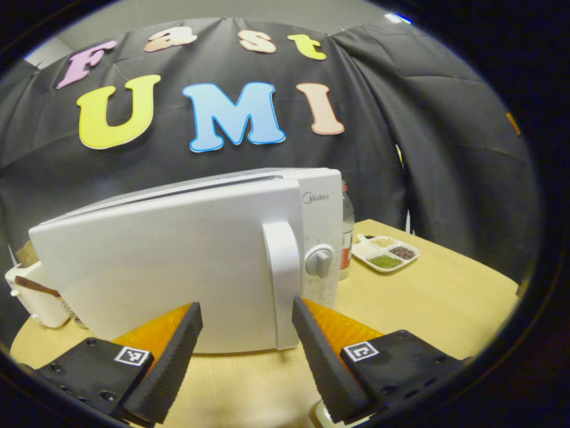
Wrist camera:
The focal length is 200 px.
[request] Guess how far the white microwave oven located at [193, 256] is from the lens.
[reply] I'd say 0.143 m.
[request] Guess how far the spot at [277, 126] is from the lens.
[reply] I'd say 0.733 m.
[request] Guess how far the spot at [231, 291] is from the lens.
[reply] I'd say 0.160 m.
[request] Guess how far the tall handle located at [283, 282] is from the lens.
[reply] I'd say 0.145 m.
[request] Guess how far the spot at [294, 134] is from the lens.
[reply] I'd say 0.768 m.
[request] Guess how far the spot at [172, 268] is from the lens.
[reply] I'd say 0.141 m.
